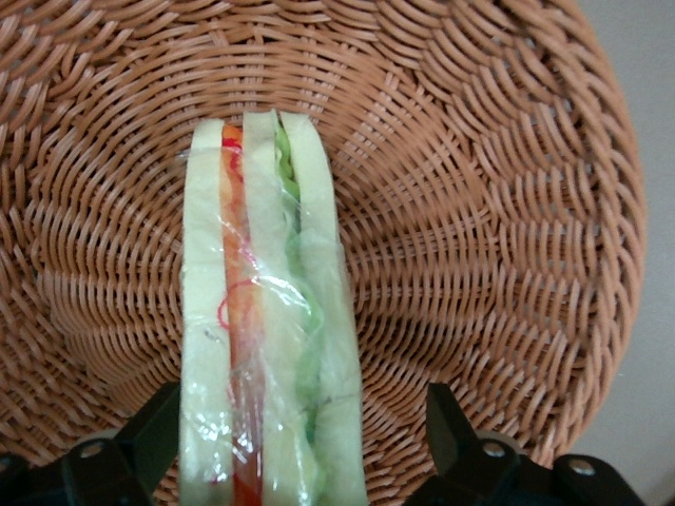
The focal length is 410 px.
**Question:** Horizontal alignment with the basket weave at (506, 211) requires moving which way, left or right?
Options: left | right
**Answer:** right

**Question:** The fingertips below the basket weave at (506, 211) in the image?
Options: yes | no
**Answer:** yes

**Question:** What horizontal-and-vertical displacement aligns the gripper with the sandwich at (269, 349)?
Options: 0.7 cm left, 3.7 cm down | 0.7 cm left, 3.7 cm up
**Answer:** 0.7 cm left, 3.7 cm up

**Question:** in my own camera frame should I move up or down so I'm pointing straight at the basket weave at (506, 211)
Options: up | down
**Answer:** up

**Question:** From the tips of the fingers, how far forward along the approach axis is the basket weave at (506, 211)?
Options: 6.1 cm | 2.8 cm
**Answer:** 2.8 cm

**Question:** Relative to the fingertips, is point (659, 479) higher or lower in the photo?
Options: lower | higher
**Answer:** lower

